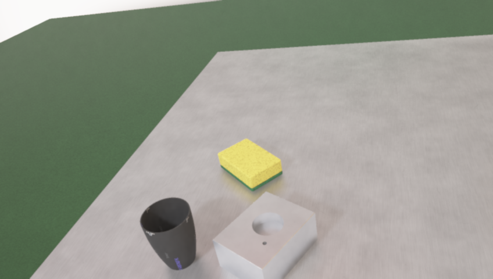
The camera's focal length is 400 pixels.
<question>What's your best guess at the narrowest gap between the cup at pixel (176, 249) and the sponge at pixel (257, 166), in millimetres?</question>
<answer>128 millimeters</answer>
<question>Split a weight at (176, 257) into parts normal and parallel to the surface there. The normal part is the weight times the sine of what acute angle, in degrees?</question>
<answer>10 deg</answer>
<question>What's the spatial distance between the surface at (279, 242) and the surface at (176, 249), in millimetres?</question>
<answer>129 millimeters</answer>
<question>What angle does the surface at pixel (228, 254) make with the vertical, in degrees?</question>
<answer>0 deg</answer>
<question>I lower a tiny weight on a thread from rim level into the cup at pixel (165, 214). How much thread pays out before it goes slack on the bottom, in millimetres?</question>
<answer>78 millimeters</answer>
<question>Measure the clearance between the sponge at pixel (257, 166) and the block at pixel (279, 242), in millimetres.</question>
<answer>67 millimeters</answer>
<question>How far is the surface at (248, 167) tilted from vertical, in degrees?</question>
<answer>90 deg</answer>
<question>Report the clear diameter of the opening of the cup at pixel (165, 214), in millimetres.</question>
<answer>62 millimeters</answer>
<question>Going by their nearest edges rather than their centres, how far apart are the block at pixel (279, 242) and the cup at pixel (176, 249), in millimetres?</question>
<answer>29 millimeters</answer>
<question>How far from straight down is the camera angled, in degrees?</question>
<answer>58 deg</answer>
